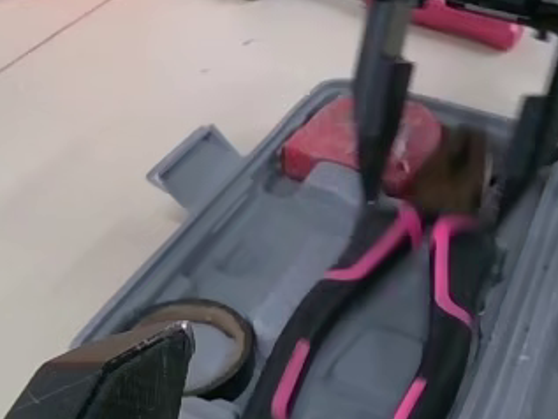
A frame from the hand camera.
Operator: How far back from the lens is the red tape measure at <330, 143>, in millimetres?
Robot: Its depth is about 297 millimetres.
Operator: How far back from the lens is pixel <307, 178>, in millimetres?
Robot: Its depth is about 287 millimetres.
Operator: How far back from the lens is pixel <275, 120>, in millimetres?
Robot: Its depth is about 345 millimetres.
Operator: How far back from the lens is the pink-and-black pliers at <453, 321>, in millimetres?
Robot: Its depth is about 214 millimetres.
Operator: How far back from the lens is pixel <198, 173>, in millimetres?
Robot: Its depth is about 276 millimetres.
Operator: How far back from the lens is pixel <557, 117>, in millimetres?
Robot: Its depth is about 223 millimetres.
